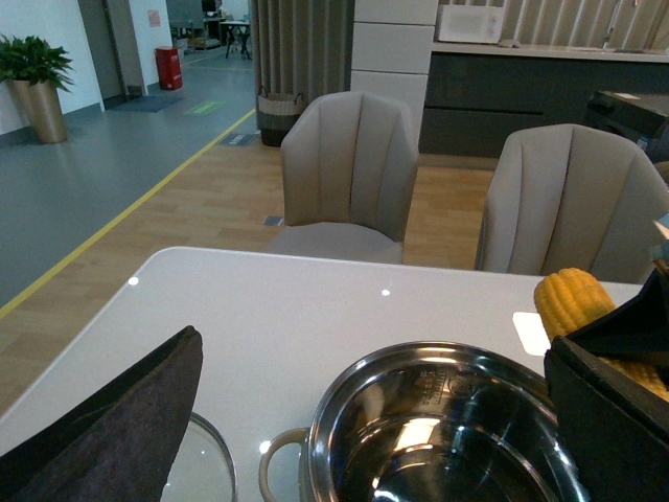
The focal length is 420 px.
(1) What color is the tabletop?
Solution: white
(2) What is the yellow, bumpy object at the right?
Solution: a corn cob
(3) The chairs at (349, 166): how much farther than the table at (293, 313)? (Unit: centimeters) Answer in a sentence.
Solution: The chairs at (349, 166) is farther from the camera than the table at (293, 313) by 82.3 cm.
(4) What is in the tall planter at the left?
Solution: a green leafy plant
